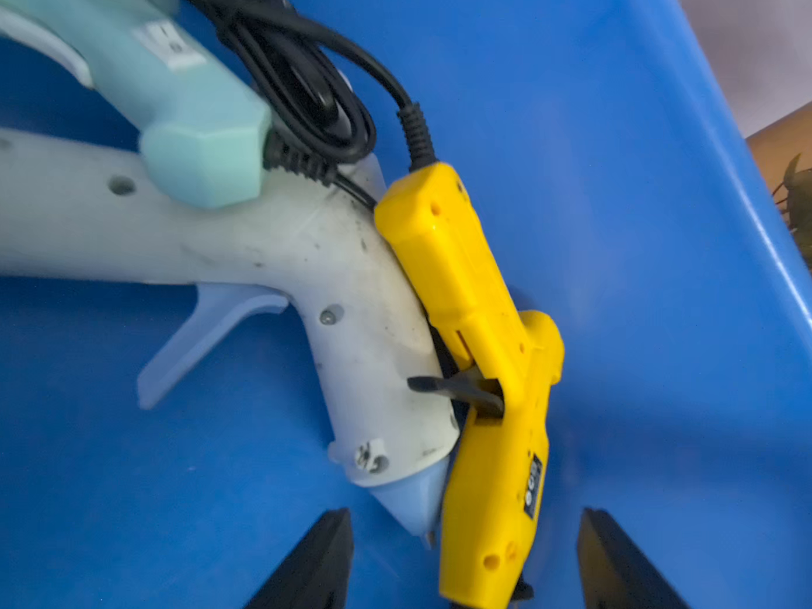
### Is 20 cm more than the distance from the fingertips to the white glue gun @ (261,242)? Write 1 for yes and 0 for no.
1

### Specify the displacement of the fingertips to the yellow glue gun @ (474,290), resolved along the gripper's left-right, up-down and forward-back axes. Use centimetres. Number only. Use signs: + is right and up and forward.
+0.5, +2.9, +5.7

